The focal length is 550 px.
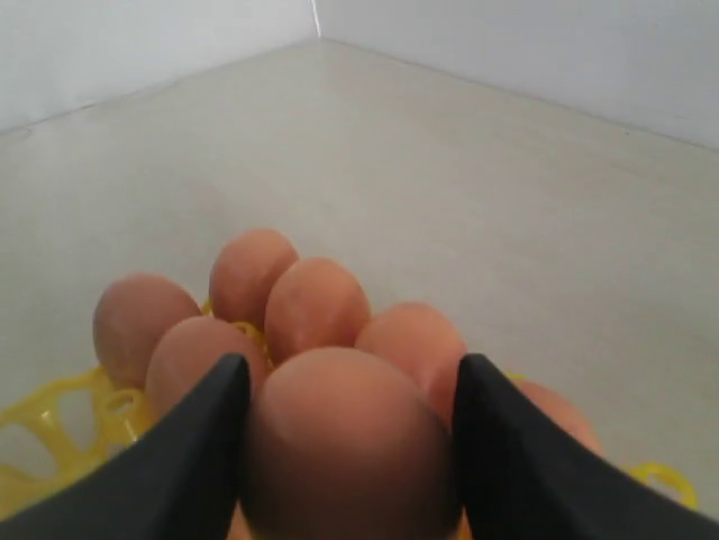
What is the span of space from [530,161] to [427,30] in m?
0.245

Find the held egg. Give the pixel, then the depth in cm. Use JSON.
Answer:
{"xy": [315, 303], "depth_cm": 19.9}

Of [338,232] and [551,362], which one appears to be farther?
[338,232]

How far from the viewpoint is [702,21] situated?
0.348 metres

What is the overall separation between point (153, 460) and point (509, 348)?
21.0 centimetres

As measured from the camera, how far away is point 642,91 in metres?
0.403

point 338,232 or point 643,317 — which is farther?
point 338,232

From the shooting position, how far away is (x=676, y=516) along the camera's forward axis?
0.064 meters

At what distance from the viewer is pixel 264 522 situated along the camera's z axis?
92 mm

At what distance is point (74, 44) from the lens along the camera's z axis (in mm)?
654

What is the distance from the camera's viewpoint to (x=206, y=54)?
28.88 inches

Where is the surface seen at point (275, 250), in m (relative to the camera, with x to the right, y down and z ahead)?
(-0.034, 0.002, 0.233)

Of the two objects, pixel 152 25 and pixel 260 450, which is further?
pixel 152 25

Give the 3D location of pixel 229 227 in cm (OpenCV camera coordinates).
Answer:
(-9.1, -1.3, 39.5)

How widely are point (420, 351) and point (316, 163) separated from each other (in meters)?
0.313

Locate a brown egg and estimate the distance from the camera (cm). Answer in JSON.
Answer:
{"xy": [343, 446], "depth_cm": 9.2}

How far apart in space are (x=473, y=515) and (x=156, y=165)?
46.8cm

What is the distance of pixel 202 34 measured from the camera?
72.0 centimetres

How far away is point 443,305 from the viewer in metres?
0.293
